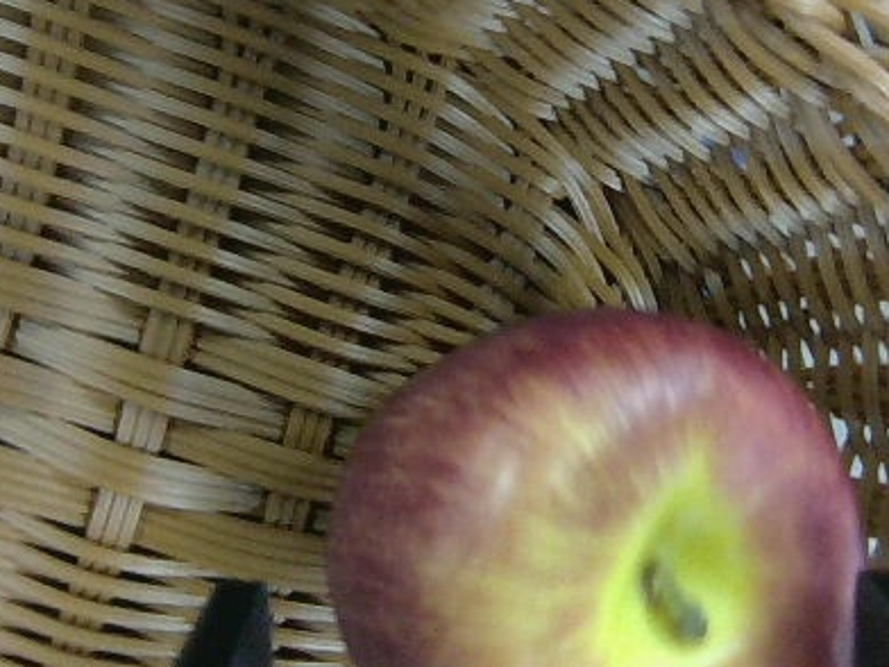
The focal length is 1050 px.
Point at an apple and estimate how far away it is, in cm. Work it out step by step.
Location: (597, 529)
Opposite edges: (329, 541), (862, 541)
Size in pixels = 862 − 329 = 533 px
Physical size ≈ 8.6 cm
Distance = focal length × physical size ÷ size in pixels = 1050 × 8.6 ÷ 533 = 16.9 cm
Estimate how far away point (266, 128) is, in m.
0.20
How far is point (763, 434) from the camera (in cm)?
16.5
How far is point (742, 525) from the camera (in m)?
0.16
